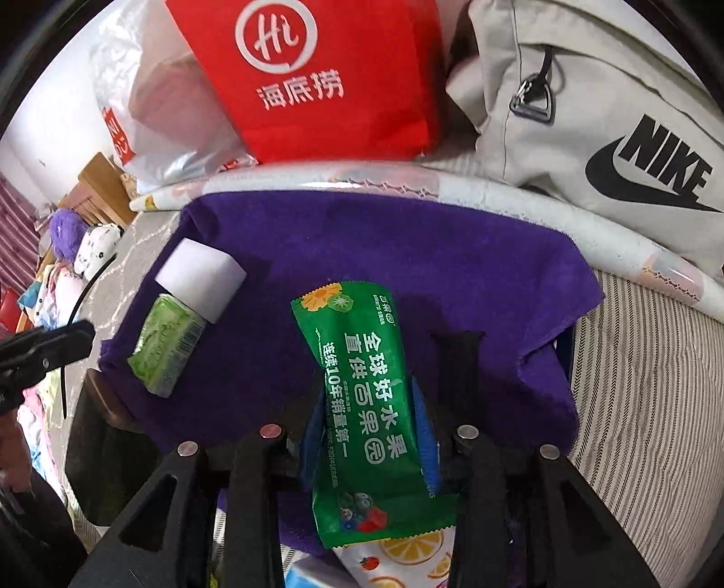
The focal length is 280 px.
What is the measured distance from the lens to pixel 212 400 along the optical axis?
0.168 metres

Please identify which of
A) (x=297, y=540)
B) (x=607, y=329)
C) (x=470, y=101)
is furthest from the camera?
(x=470, y=101)

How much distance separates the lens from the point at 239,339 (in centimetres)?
18.7

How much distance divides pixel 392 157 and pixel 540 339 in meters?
0.205

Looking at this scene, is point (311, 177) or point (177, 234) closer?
point (311, 177)

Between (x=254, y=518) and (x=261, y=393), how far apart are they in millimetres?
129

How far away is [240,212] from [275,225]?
1.70 inches

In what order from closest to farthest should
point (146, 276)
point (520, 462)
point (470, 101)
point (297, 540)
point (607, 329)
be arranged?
point (520, 462) → point (297, 540) → point (607, 329) → point (470, 101) → point (146, 276)

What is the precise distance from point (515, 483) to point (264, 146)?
0.361m

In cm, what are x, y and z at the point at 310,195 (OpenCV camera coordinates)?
(-4.3, -8.4, 19.4)

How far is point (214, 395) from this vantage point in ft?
0.559

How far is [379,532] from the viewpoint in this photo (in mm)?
83

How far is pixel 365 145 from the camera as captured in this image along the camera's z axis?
0.232 metres

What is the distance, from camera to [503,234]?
0.498 feet

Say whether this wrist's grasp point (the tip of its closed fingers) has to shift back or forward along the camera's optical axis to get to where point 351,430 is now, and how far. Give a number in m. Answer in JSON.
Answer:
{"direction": "back", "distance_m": 0.030}

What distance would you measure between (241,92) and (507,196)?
0.896 feet

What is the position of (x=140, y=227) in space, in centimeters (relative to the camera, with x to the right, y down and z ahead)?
(-37.6, -13.4, 33.2)

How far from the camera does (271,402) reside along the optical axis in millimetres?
162

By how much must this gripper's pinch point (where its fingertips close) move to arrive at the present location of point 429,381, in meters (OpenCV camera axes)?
(0.033, 0.005, 0.020)

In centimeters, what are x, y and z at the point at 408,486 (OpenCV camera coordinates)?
(1.6, 7.0, 9.2)

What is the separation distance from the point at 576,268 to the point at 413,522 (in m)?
0.154

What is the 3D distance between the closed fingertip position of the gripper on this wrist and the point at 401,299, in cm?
6.5

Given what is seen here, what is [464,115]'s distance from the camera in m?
0.216

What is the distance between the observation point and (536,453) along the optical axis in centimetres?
6.4

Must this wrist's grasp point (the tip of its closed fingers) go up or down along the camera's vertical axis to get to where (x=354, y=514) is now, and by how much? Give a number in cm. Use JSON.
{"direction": "down", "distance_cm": 4.2}

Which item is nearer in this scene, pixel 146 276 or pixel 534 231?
pixel 534 231
